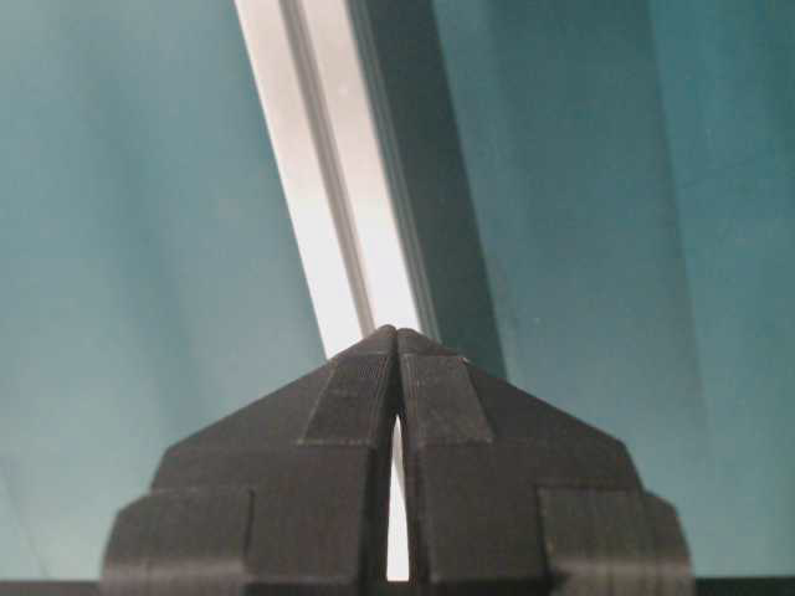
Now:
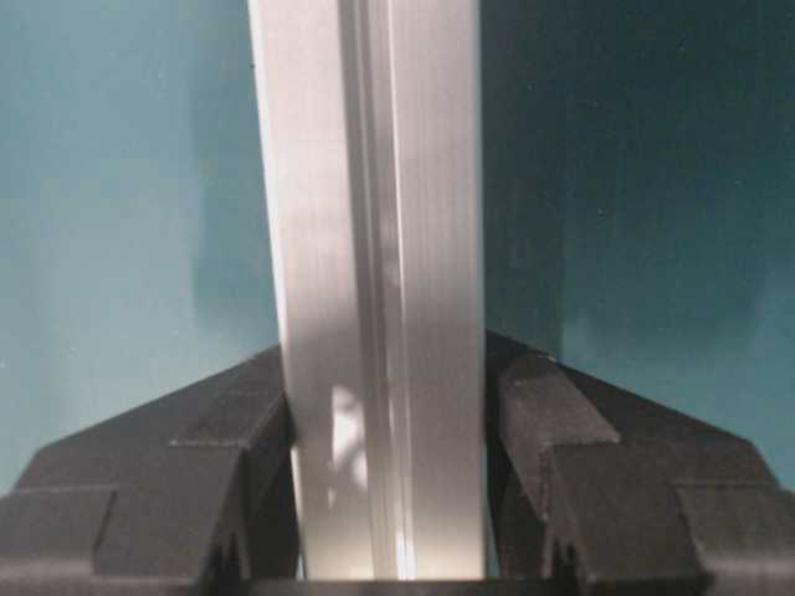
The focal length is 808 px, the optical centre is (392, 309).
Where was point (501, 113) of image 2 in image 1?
[408, 98]
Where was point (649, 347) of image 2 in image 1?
[529, 224]
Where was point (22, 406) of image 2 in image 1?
[160, 328]
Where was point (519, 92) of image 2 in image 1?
[416, 84]
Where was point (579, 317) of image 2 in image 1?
[482, 213]
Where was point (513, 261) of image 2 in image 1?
[435, 185]
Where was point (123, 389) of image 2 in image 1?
[218, 306]
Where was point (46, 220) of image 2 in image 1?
[160, 209]
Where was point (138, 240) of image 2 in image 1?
[214, 212]
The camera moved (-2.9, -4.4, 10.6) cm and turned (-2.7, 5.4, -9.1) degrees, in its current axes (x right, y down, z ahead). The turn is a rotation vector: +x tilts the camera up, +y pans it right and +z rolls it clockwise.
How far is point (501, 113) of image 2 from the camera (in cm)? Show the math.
Same point in image 1: (408, 98)
Lens distortion: small
Without the rotation = (408, 98) rotated by (2.7, -5.4, 9.1) degrees = (369, 56)
Shift in x = 369 - 501 = -132 px
Pixels from centre = 369 - 392 = -23 px
Depth = (focal length * move right - pixels from centre * move ahead) / shift = (808 * (-2.9) - (-23) * 10.6) / (-132) = (-2343.2 - (-243.8)) / (-132) = -2099.4 / (-132) = 15.9 cm
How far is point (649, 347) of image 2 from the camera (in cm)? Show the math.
Same point in image 1: (529, 224)
Lens distortion: small
Without the rotation = (529, 224) rotated by (2.7, -5.4, 9.1) degrees = (467, 203)
Shift in x = 467 - 649 = -182 px
Pixels from centre = 467 - 392 = 75 px
Depth = (focal length * move right - pixels from centre * move ahead) / shift = (808 * (-2.9) - 75 * 10.6) / (-182) = (-2343.2 - 795) / (-182) = -3138.2 / (-182) = 17.2 cm
